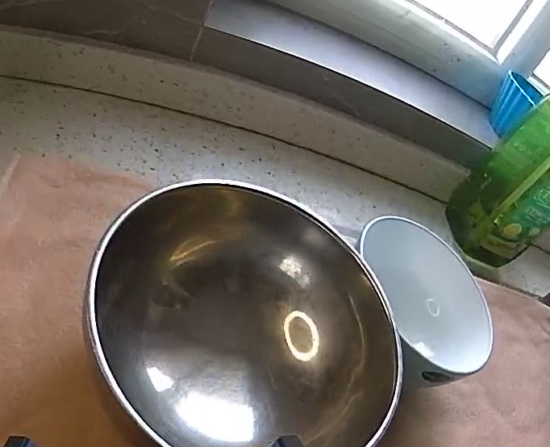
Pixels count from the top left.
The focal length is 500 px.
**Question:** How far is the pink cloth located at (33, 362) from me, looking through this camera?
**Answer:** 20.7 centimetres

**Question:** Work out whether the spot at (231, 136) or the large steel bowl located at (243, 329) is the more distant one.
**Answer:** the spot at (231, 136)

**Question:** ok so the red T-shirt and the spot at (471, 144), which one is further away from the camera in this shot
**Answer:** No red T-shirt in view, so I can't say.

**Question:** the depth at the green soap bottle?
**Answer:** 43.7 centimetres

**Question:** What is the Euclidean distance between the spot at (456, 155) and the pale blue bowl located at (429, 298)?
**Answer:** 26.0 centimetres

